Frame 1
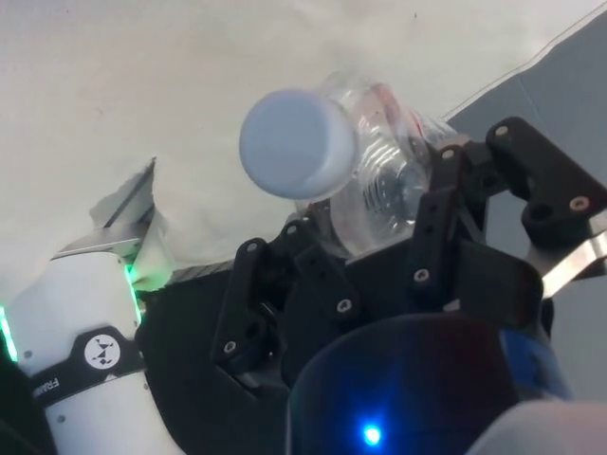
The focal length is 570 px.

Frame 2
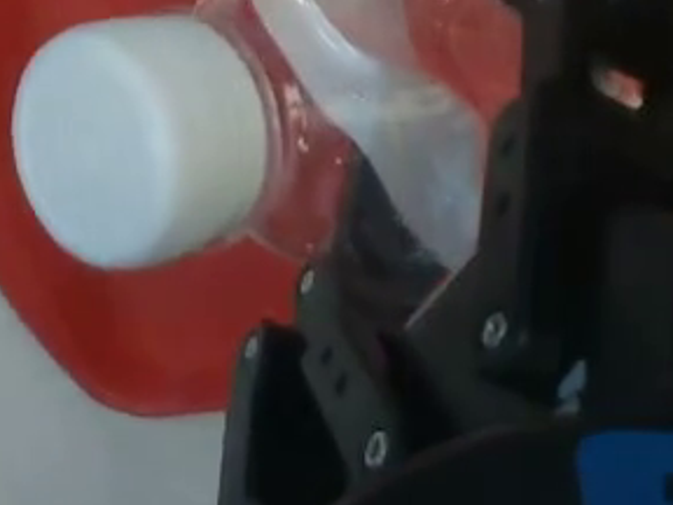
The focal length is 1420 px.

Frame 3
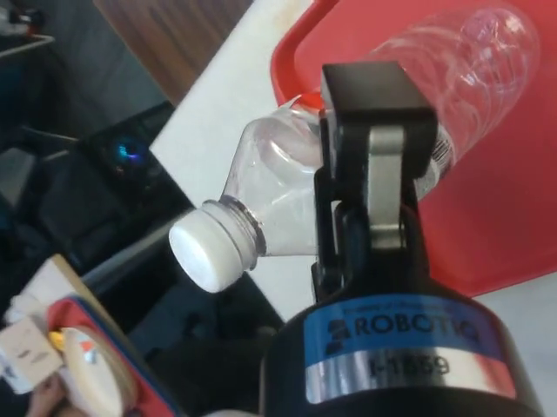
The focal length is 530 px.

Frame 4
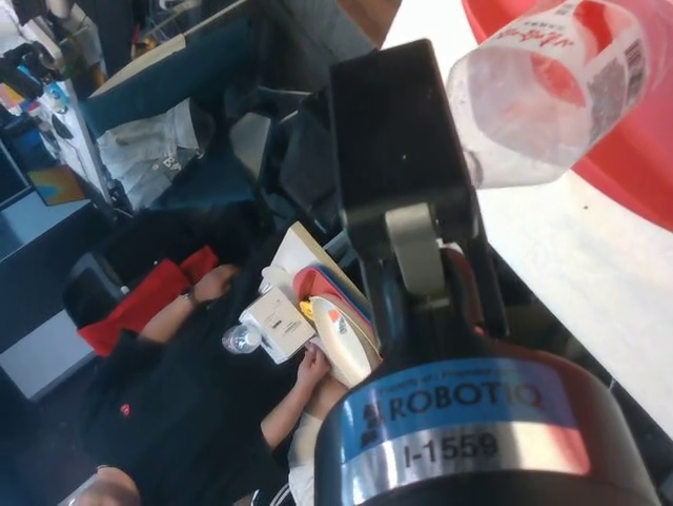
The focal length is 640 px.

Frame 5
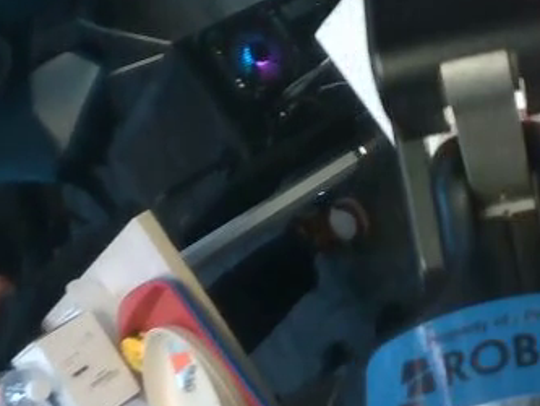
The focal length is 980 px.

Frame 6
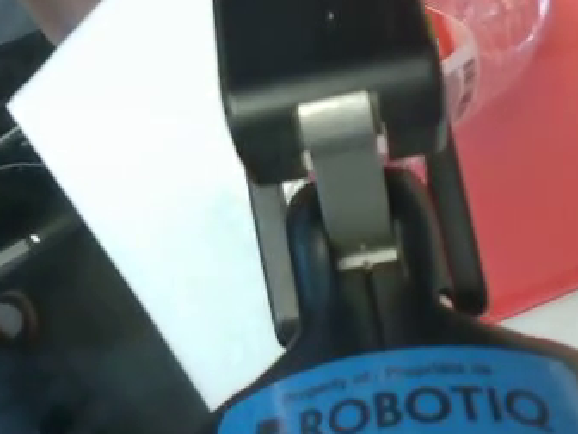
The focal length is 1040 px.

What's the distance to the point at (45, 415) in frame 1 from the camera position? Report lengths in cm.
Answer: 63.1 centimetres, roughly.
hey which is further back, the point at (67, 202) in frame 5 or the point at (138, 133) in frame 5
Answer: The point at (67, 202) in frame 5, it's more distant.
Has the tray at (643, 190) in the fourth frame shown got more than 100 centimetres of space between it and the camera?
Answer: no
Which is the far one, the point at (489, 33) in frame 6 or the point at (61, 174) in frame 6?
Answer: It would be the point at (61, 174) in frame 6.
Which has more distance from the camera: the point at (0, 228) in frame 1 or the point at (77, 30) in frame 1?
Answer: The point at (0, 228) in frame 1 is the farther one.
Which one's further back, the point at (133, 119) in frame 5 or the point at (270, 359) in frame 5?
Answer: Looks like the point at (270, 359) in frame 5.
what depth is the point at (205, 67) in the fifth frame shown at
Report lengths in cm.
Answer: Its depth is about 155.5 centimetres.
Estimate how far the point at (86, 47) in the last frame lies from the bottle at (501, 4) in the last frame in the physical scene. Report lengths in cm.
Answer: roughly 30.9 centimetres
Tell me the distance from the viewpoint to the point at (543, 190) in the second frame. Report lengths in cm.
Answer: I'd estimate 21.7 centimetres.
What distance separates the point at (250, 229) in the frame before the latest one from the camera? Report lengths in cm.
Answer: It's about 160.7 centimetres away.
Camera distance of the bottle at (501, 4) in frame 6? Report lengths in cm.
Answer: Its depth is about 51.3 centimetres.
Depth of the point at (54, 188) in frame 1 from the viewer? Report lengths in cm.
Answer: Maybe 49.9 centimetres.
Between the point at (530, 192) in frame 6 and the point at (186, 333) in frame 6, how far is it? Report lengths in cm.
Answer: Around 29.5 centimetres, point to point.
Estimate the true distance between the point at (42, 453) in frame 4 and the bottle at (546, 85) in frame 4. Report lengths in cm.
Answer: It comes to 512.9 centimetres.
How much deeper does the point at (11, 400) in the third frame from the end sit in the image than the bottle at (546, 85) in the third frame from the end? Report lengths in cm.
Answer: 441.6 centimetres.
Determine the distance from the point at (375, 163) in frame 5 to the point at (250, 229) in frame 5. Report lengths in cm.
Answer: Around 51.6 centimetres.
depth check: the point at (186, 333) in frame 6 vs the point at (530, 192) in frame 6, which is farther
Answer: My answer is the point at (186, 333) in frame 6.
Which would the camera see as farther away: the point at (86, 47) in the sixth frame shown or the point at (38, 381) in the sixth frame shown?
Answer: I'd go with the point at (38, 381) in the sixth frame shown.
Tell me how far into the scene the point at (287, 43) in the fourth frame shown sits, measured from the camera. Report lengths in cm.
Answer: Approximately 230.8 centimetres.
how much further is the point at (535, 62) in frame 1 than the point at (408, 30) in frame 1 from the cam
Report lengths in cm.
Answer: It's 19.4 centimetres deeper.
